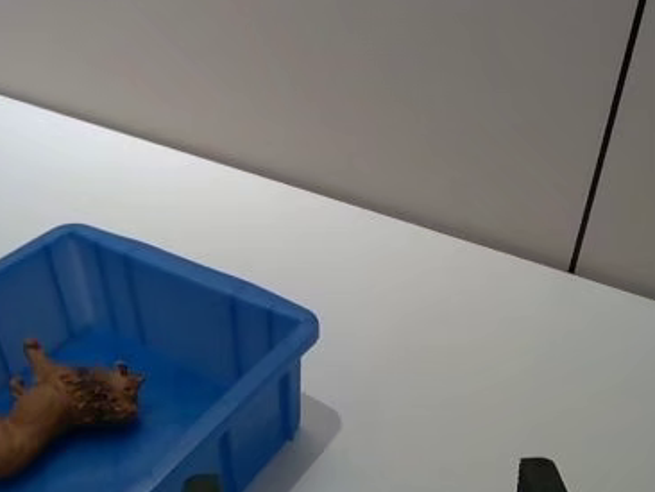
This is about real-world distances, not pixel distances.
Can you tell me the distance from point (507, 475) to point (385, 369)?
10.0 cm

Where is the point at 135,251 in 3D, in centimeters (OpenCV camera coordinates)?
(-10.7, 0.4, 39.7)

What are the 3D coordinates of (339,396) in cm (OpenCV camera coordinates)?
(0.7, 8.8, 40.5)

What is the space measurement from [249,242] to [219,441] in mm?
258

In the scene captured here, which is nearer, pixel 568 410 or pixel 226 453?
pixel 226 453

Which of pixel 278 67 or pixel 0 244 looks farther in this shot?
pixel 278 67

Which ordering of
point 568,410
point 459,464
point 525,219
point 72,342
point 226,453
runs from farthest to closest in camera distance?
point 525,219
point 72,342
point 568,410
point 459,464
point 226,453

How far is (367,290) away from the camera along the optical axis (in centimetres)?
49.5

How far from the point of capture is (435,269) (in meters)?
0.52

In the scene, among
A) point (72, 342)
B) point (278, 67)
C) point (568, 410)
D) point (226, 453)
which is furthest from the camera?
point (278, 67)

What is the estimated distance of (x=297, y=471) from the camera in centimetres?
35.8

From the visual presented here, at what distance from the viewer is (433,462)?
365mm

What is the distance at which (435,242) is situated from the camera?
544mm

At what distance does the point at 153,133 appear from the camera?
0.69 meters

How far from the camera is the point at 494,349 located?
443 millimetres

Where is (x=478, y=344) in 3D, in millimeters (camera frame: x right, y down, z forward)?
(97, 63, 447)

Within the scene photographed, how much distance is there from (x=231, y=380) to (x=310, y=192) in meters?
0.24

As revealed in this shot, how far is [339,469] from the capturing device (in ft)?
1.18

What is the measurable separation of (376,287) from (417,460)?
159 mm

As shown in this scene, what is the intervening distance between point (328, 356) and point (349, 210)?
17.9cm

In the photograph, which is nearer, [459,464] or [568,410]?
[459,464]

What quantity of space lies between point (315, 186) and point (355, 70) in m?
0.11

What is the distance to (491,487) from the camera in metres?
0.35
